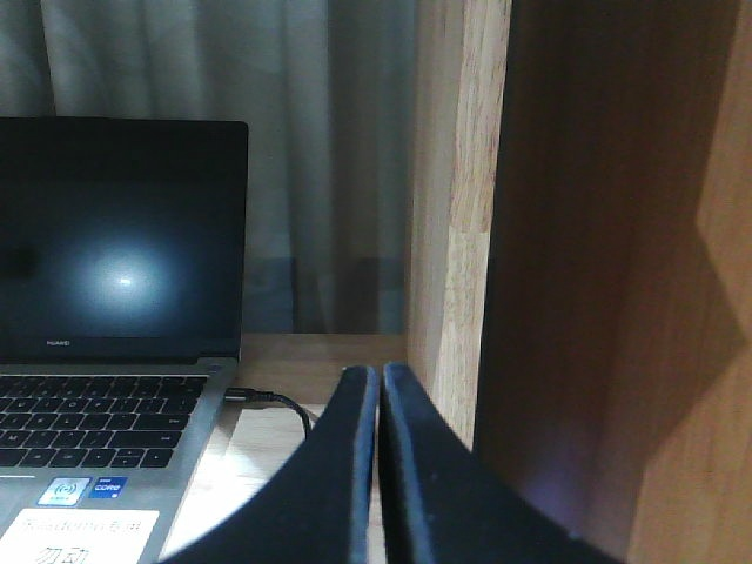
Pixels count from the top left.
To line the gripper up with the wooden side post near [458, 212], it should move 3.7 cm to the right and 0.2 cm up.
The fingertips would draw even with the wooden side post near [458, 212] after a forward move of 13.8 cm.
